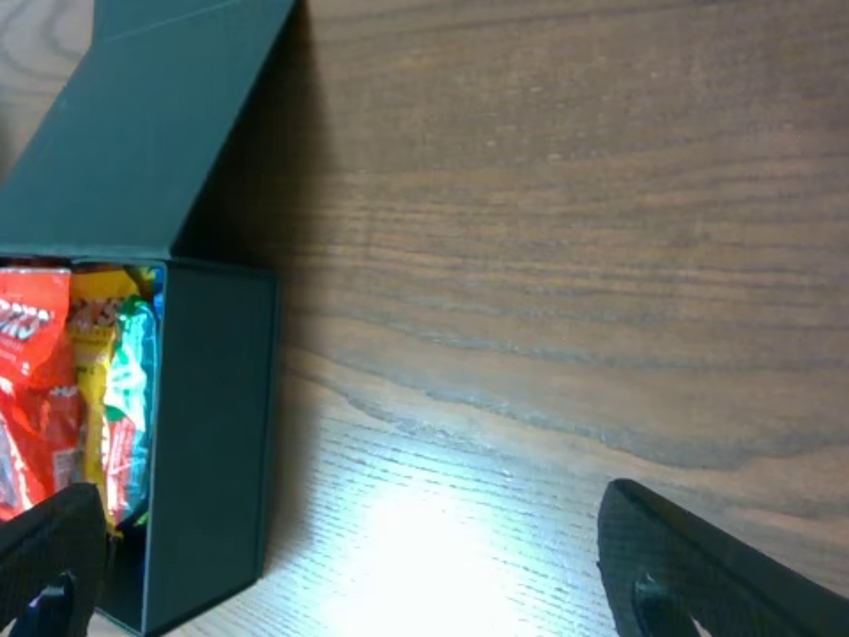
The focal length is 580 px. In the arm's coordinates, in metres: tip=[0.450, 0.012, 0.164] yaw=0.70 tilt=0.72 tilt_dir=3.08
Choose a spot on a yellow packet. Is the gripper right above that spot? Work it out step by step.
Yellow packet: pixel (98, 289)
Where the gripper would land: (564, 415)
Offset right in the image ≈ -0.251 m
Offset up in the image ≈ 0.059 m
Image right, in the arm's axes = (cos(yaw), sin(yaw)) = (cos(0.70), sin(0.70)) = (0.765, 0.644)
Image up, in the arm's axes = (-sin(yaw), cos(yaw)) = (-0.644, 0.765)
Move = offset right × image right + offset up × image up = -0.251 × (0.765, 0.644) + 0.059 × (-0.644, 0.765) = (-0.230, -0.117) m
Goal = tip + move = (0.450, 0.012) + (-0.230, -0.117) = (0.220, -0.105) m
Distance to move = √((-0.230)² + (-0.117)²) = 0.258 m
Lined up (within 0.02 m)? 0.258 ≥ 0.02, so no
